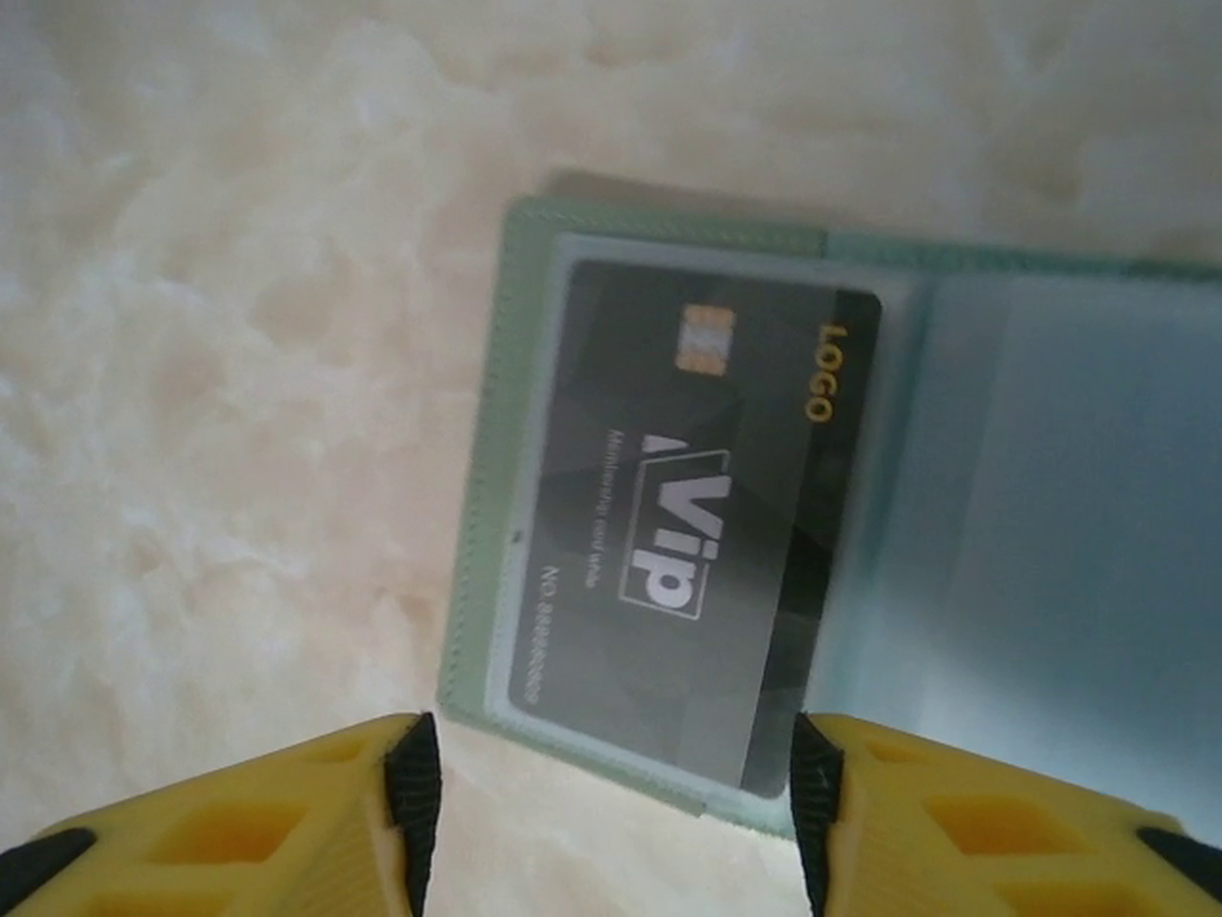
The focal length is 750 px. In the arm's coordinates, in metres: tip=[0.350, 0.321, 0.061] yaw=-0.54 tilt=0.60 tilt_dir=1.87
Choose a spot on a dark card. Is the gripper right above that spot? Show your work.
Dark card: at (697, 537)
Going straight down, the gripper lands at: (717, 661)
Gap right in the image ≈ -0.003 m
Gap up in the image ≈ 0.021 m
Image right, in the arm's axes = (cos(yaw), sin(yaw)) = (cos(-0.54), sin(-0.54)) = (0.858, -0.514)
Image up, in the arm's axes = (-sin(yaw), cos(yaw)) = (0.514, 0.858)
Move = gap right × image right + gap up × image up = -0.003 × (0.858, -0.514) + 0.021 × (0.514, 0.858) = (0.008, 0.020) m
Goal = tip + move = (0.350, 0.321) + (0.008, 0.020) = (0.358, 0.341) m
Length of the move = √(0.008² + 0.020²) = 0.022 m
Lined up (within 0.02 m)? 0.022 ≥ 0.02, so no
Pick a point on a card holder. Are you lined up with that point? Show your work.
Card holder: at (1041, 518)
Going straight down, the gripper lands at: (717, 661)
Gap right in the image ≈ 0.048 m
Gap up in the image ≈ 0.027 m
Image right, in the arm's axes = (cos(yaw), sin(yaw)) = (cos(-0.54), sin(-0.54)) = (0.858, -0.514)
Image up, in the arm's axes = (-sin(yaw), cos(yaw)) = (0.514, 0.858)
Move = gap right × image right + gap up × image up = 0.048 × (0.858, -0.514) + 0.027 × (0.514, 0.858) = (0.055, -0.002) m
Goal = tip + move = (0.350, 0.321) + (0.055, -0.002) = (0.405, 0.319) m
Length of the move = √(0.055² + (-0.002)²) = 0.055 m
Lined up (within 0.02 m)? 0.055 ≥ 0.02, so no
